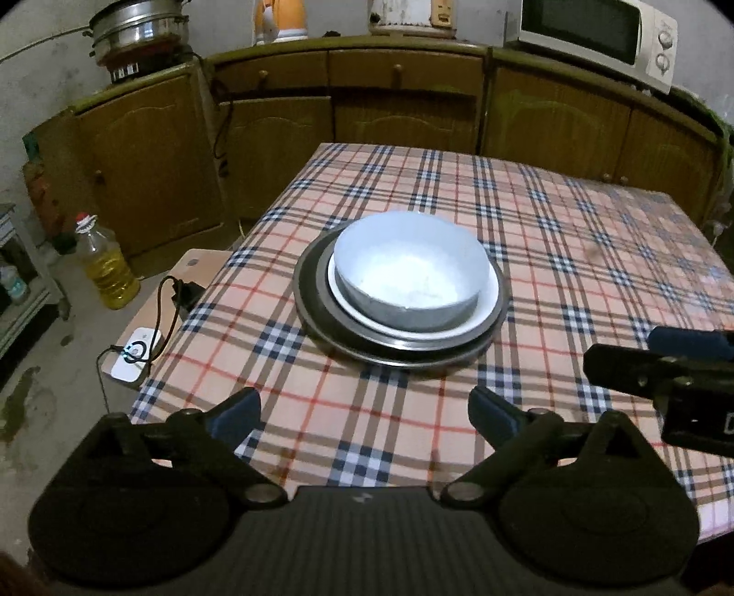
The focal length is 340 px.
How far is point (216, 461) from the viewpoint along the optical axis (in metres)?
0.071

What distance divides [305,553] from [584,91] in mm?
944

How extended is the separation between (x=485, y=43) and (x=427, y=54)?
54.4 centimetres

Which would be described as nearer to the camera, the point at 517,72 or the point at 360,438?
the point at 360,438

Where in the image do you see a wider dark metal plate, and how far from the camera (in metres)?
(312,303), 0.319 metres

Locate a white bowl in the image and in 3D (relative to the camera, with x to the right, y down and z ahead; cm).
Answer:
(409, 270), at (4.0, -3.9, 31.0)

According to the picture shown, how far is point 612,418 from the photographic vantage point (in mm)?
79

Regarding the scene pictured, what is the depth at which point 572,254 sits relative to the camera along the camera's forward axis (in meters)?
0.423

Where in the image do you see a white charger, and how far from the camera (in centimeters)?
(137, 352), 43.1 centimeters

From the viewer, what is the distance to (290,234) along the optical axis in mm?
427

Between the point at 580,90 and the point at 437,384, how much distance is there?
0.802 meters

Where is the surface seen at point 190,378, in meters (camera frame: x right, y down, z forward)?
(-0.158, 0.059, 0.276)

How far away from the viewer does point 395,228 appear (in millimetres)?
327

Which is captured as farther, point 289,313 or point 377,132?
point 377,132

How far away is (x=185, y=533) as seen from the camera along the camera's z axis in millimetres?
44

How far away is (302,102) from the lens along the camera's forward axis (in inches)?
31.07

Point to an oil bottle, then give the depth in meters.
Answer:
[106, 267], 0.895 meters

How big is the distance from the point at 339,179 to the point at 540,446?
55.1 cm

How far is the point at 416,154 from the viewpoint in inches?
25.40

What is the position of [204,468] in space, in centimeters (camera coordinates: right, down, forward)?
(-3.8, 3.6, 6.8)

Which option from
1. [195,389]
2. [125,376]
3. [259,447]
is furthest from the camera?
[125,376]

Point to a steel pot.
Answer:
[137,27]

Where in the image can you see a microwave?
(592,37)
